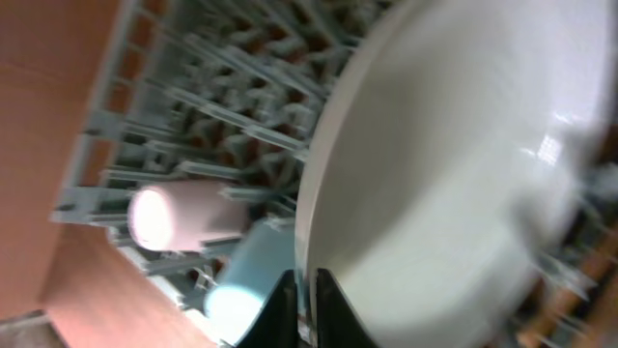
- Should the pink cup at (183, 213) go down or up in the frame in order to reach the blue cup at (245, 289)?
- down
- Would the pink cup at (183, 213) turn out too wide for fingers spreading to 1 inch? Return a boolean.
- true
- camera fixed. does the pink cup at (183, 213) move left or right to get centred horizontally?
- right
